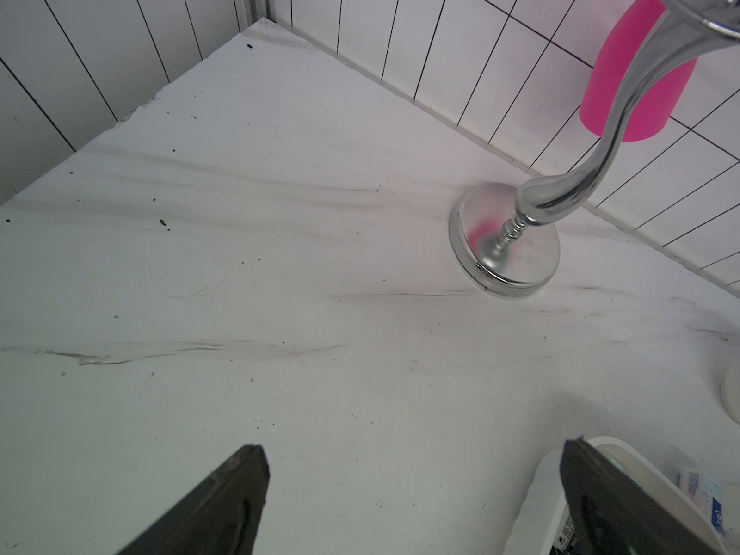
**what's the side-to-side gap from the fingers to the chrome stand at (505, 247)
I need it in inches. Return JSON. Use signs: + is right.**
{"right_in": 4.8}

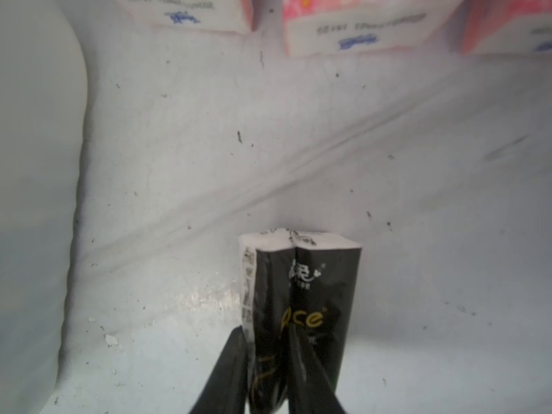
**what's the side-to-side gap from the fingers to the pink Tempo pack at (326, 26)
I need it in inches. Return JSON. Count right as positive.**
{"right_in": 0.7}

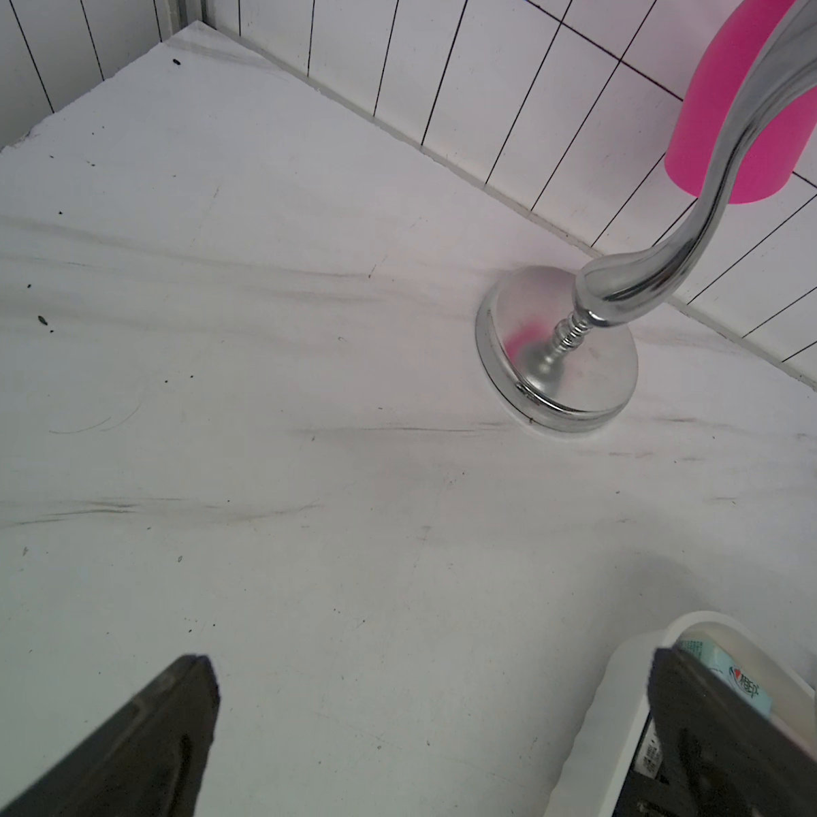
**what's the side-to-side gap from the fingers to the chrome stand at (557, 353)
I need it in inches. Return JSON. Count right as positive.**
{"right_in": 4.5}

